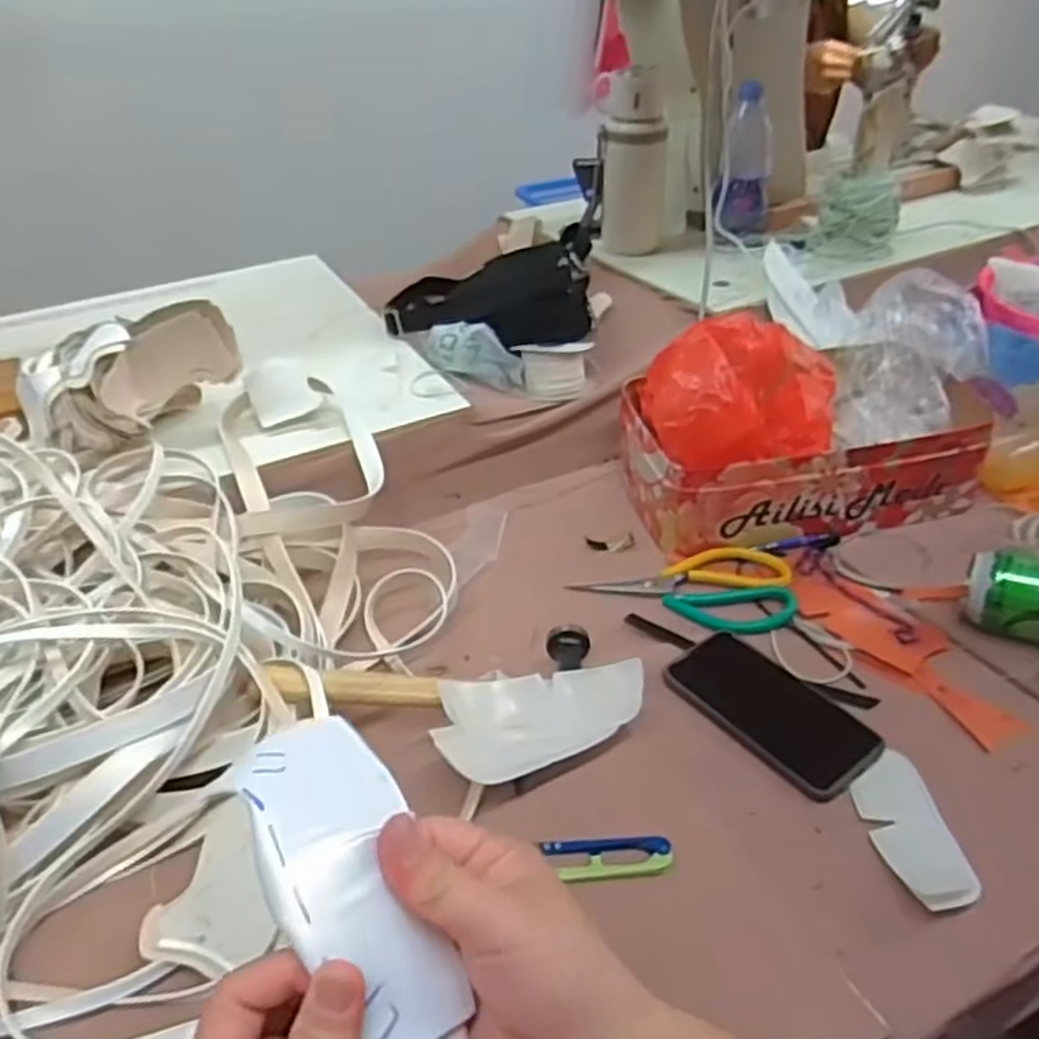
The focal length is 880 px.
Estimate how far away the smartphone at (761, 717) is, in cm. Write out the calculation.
Edges: (692, 647), (859, 776)
True size across the view ≈ 15.9 cm
Apparent size = √((859 − 692)² + (776 − 647)²) = 211 px
Distance from the camera = focal length × true size ÷ apparent size = 880 × 15.9 ÷ 211 = 66.3 cm
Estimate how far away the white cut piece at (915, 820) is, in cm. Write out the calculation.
Edges: (880, 755), (965, 908)
True size across the view ≈ 11.4 cm
Apparent size = √((965 − 880)² + (908 − 755)²) = 175 px
Distance from the camera = focal length × true size ÷ apparent size = 880 × 11.4 ÷ 175 = 57.3 cm
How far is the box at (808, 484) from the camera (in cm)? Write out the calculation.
Edges: (622, 463), (972, 503)
True size across the view ≈ 34.7 cm
Apparent size = √((972 − 622)² + (503 − 463)²) = 352 px
Distance from the camera = focal length × true size ÷ apparent size = 880 × 34.7 ÷ 352 = 86.8 cm
